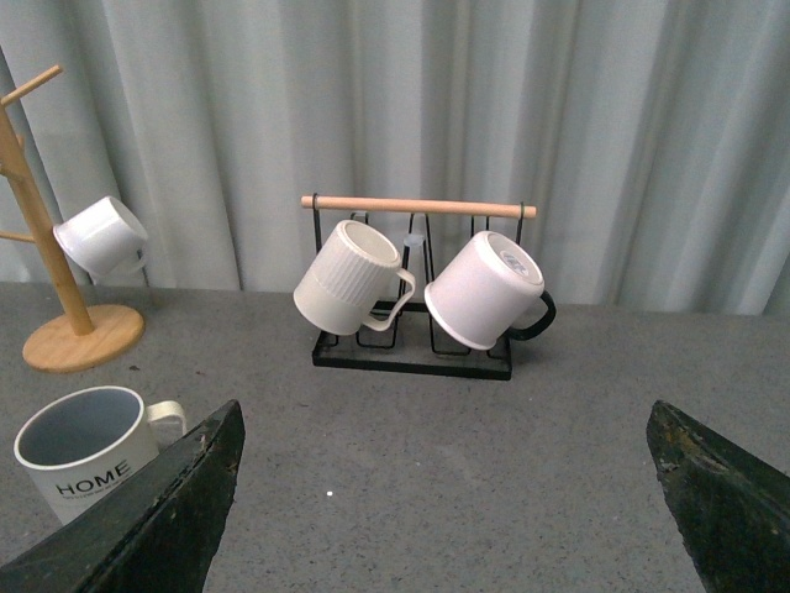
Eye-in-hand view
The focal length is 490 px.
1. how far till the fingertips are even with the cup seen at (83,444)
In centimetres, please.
19.9 centimeters
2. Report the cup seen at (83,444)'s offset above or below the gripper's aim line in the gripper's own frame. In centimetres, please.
down 21.9 centimeters
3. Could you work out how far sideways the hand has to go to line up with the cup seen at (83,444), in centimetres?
left 25.4 centimeters
